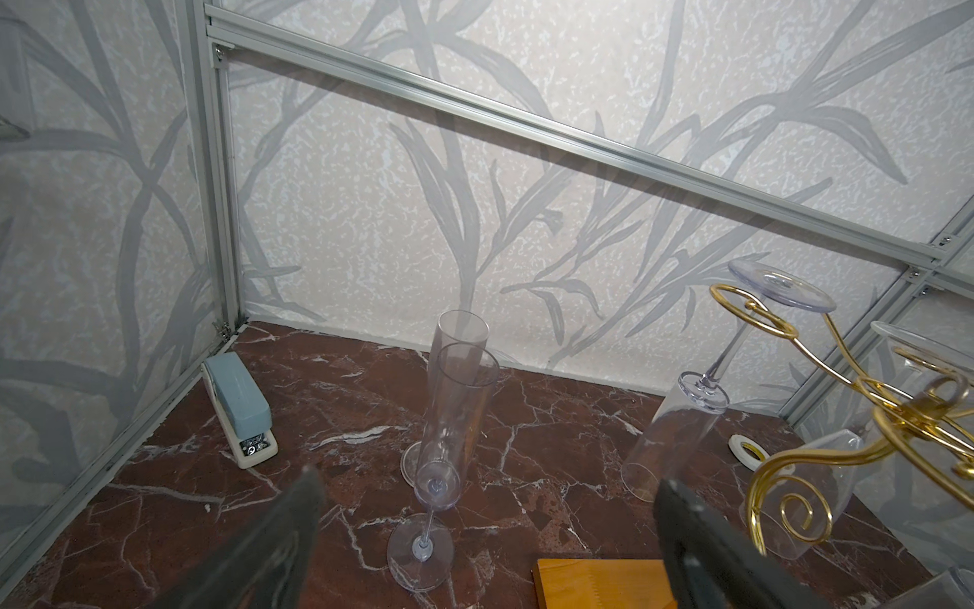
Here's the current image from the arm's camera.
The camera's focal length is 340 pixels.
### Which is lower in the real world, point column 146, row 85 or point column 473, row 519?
point column 473, row 519

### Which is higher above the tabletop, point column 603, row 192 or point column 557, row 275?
point column 603, row 192

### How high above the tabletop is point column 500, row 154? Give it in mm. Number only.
334

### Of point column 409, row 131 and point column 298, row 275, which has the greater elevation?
point column 409, row 131

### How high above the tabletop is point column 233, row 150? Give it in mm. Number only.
244

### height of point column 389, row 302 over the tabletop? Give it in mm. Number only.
56

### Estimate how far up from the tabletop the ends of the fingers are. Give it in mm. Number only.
311

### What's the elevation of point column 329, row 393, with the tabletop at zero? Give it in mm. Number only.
0

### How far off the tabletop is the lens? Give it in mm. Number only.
399

